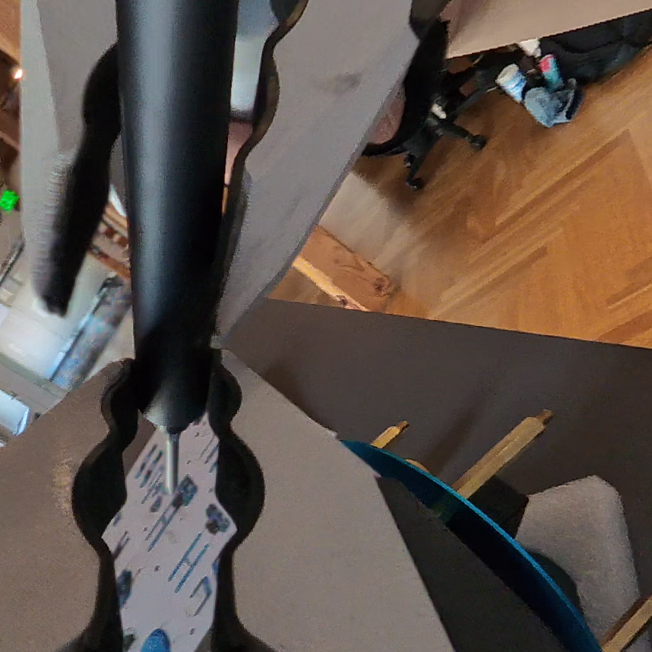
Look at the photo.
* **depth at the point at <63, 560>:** 7.2 cm
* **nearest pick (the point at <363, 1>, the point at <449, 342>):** the point at <363, 1>
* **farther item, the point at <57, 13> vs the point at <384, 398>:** the point at <384, 398>
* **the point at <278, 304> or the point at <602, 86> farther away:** the point at <602, 86>
